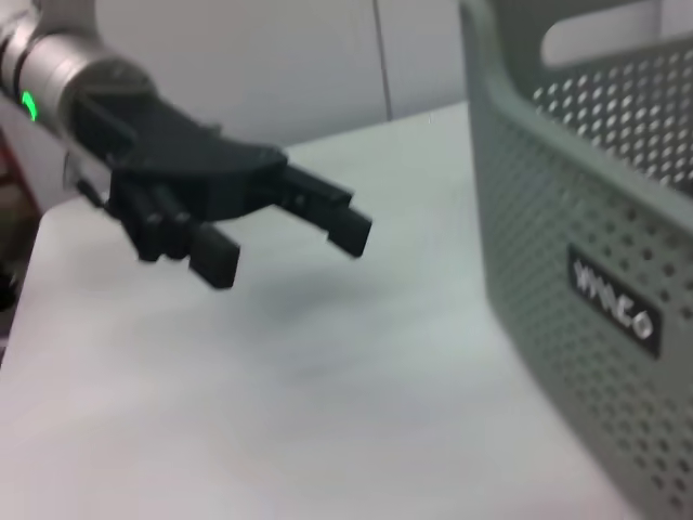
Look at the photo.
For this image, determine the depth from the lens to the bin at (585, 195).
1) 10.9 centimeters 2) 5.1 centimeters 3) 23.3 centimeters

3) 23.3 centimeters

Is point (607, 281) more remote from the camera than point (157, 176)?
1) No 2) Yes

1) No

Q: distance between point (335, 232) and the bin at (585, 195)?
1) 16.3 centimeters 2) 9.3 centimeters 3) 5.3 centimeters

1) 16.3 centimeters

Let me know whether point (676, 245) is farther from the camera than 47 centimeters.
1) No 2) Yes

1) No

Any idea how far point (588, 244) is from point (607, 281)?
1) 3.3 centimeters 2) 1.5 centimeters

2) 1.5 centimeters

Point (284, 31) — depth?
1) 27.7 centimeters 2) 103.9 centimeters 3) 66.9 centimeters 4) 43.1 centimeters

3) 66.9 centimeters

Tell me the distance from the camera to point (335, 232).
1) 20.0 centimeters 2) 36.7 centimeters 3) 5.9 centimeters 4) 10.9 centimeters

2) 36.7 centimeters

